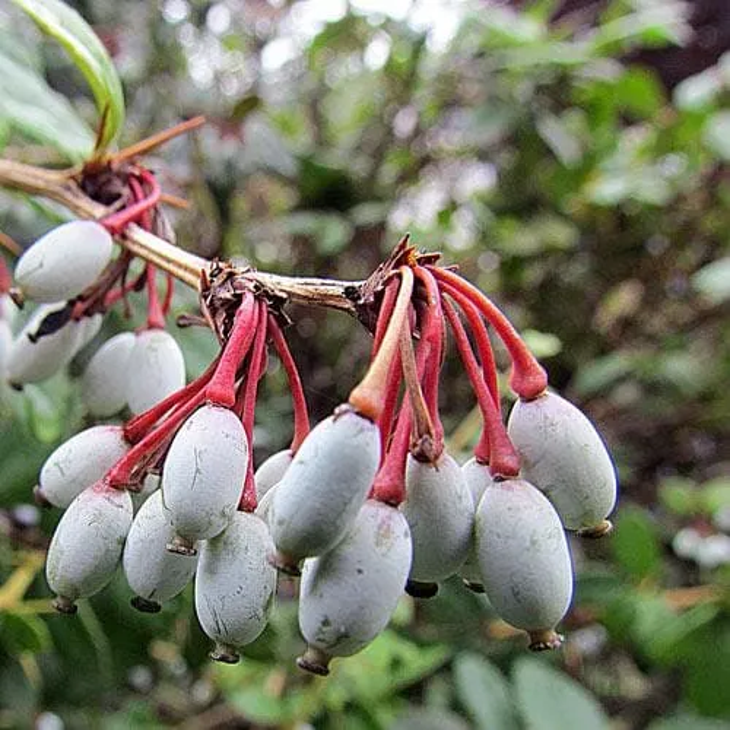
Q1. How much does the elongated oval berry at pixel (x=354, y=586) measure along its longest side? In cm, please. Tell me briefly.
A1. close to 1 cm

